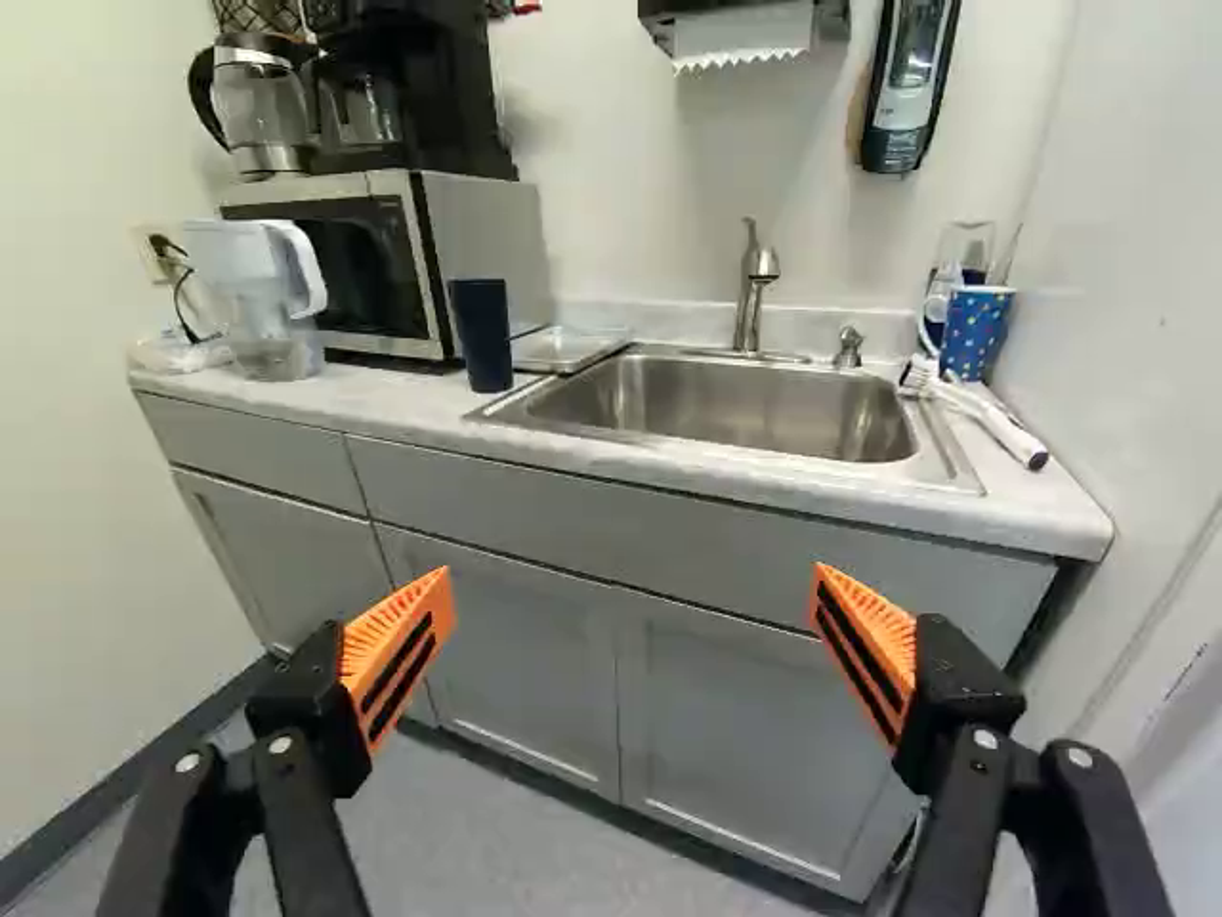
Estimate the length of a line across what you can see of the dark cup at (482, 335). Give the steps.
True span ≈ 7.5 cm
Edge pixels: (461, 337), (509, 334)
Span in the image = √((509 − 461)² + (337 − 334)²) = 48 px
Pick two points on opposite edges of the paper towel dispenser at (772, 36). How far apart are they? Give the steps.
True span ≈ 32.9 cm
Edge pixels: (652, 36), (848, 36)
Span in the image = 848 − 652 = 196 px
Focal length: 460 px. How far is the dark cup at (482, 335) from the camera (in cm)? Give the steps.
Depth = focal length × true span / span in the image = 460 × 7.5 / 48 = 71.9 cm
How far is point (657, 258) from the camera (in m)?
1.035
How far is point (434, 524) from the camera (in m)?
0.730
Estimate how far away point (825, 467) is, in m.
0.501
